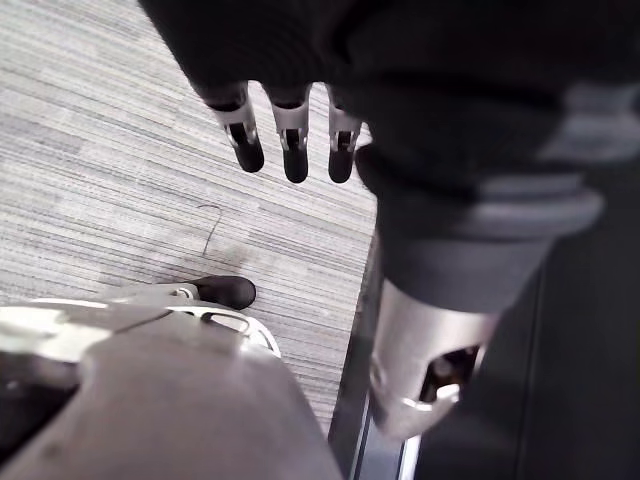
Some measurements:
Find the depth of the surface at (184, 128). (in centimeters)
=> 57.2 cm
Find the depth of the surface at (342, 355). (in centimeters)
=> 60.2 cm
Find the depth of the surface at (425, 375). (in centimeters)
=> 8.5 cm
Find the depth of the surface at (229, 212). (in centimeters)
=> 57.8 cm
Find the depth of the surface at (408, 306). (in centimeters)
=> 7.6 cm
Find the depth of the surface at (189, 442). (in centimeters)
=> 8.0 cm
